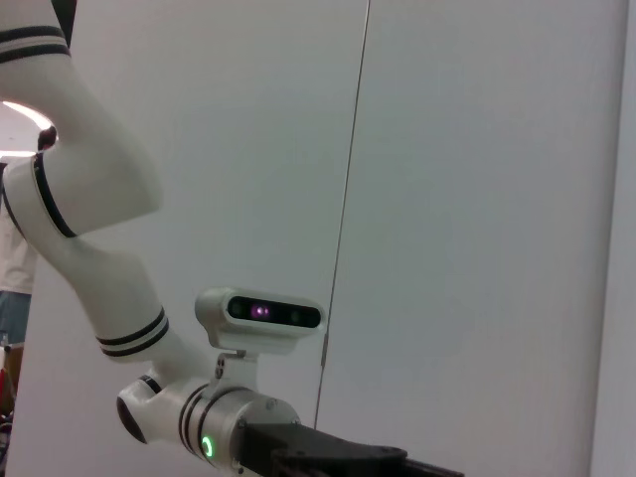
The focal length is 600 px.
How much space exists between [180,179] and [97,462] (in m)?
0.39

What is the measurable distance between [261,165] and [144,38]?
0.790ft

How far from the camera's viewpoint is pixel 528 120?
849 mm

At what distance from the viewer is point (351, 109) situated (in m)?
0.84

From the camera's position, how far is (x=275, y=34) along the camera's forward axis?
0.84 m

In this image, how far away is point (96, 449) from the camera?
0.79 m

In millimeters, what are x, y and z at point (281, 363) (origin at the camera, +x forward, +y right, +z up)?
(813, -58, -166)

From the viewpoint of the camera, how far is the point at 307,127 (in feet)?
2.73

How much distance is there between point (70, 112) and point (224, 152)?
0.40 meters

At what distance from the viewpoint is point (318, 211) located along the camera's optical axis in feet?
2.71

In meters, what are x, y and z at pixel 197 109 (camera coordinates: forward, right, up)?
(0.830, -0.175, 0.180)

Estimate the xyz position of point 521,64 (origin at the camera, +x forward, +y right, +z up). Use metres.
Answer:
(0.853, 0.276, 0.249)

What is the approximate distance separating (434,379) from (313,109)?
0.41 metres

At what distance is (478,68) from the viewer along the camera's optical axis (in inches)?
33.48

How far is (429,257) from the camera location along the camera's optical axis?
83.3 centimetres

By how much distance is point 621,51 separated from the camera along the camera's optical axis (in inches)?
33.81

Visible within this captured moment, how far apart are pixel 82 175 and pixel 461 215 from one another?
0.54 meters

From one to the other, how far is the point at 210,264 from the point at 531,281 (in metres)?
0.44
